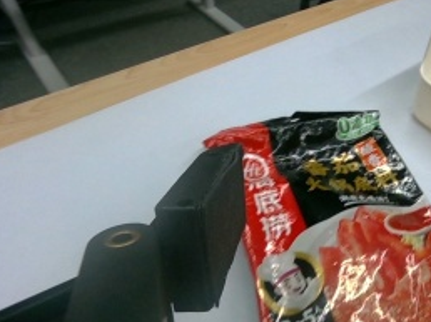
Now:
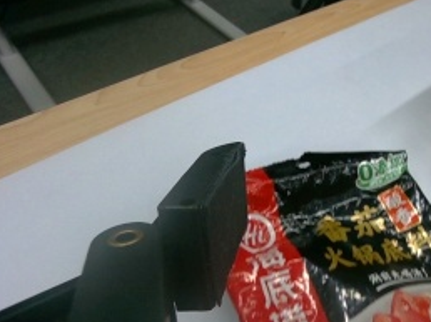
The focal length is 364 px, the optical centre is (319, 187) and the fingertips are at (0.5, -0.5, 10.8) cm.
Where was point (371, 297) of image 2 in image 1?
[339, 209]
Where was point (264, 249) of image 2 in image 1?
[259, 179]
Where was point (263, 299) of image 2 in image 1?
[255, 208]
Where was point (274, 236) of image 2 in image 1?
[268, 170]
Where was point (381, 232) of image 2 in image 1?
[355, 172]
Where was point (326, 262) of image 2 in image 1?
[306, 186]
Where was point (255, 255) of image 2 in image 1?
[251, 182]
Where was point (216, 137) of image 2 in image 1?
[222, 104]
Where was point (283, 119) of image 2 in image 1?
[280, 90]
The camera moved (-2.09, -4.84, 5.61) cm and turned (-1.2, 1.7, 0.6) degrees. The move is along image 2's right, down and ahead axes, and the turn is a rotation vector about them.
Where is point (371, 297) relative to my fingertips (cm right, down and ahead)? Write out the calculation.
In image 1: (339, 209)
Lens distortion: small
Without the rotation = (339, 209) rotated by (1.2, -1.7, -0.6) degrees = (328, 201)
Shift in y = 201 - 297 = -96 px
Pixels from centre = 201 - 187 = 14 px
Depth = (focal length * move down - pixels from centre * move ahead) / shift = (364 * (-4.84) - 14 * 5.61) / (-96) = (-1761.76 - 78.54) / (-96) = -1840.3 / (-96) = 19.2 cm
Right of the camera = (x - centre x) * depth / focal length = (371 - 319) * 19.2 / 364 = 2.7 cm
Down from the camera = (y - centre y) * depth / focal length = (297 - 187) * 19.2 / 364 = 5.8 cm
Offset = (right, down, depth) - fingertips = (2.7, 5.8, 19.2) - (0.5, -0.5, 10.8) = (2.2, 6.3, 8.4) cm
Is that point where the fingertips would close? no
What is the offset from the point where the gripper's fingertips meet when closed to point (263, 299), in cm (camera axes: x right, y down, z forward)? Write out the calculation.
In image 1: (255, 208)
Lens distortion: small
Without the rotation = (255, 208) rotated by (1.2, -1.7, -0.6) degrees = (244, 201)
Shift in y = 201 - 299 = -98 px
Pixels from centre = 201 - 187 = 14 px
Depth = (focal length * move down - pixels from centre * move ahead) / shift = (364 * (-4.84) - 14 * 5.61) / (-98) = (-1761.76 - 78.54) / (-98) = -1840.3 / (-98) = 18.8 cm
Right of the camera = (x - centre x) * depth / focal length = (263 - 319) * 18.8 / 364 = -2.9 cm
Down from the camera = (y - centre y) * depth / focal length = (299 - 187) * 18.8 / 364 = 5.8 cm
Offset = (right, down, depth) - fingertips = (-2.9, 5.8, 18.8) - (0.5, -0.5, 10.8) = (-3.4, 6.3, 8.0) cm
Is that point where the fingertips would close? no
